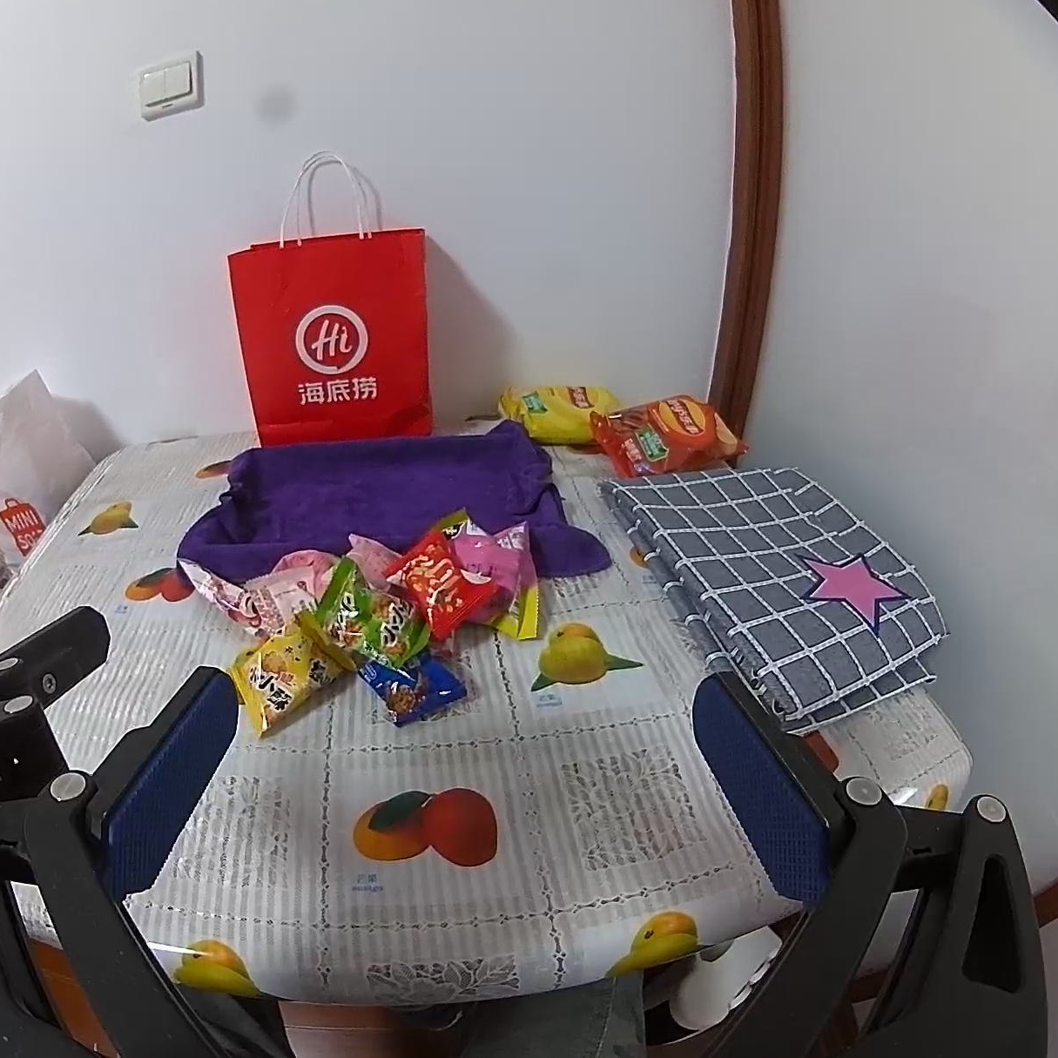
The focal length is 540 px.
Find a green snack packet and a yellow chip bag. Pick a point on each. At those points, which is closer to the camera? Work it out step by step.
Green snack packet: pixel (370, 623), depth ≈ 35.2 cm
Yellow chip bag: pixel (554, 414), depth ≈ 67.5 cm
Compare the depths: 35.2 < 67.5
Closer: green snack packet
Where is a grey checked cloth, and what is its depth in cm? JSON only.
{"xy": [782, 584], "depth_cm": 40.9}
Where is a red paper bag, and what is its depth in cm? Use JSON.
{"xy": [332, 313], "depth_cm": 57.0}
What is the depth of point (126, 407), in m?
0.704
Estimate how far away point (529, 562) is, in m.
0.435
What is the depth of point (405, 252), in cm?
54.5
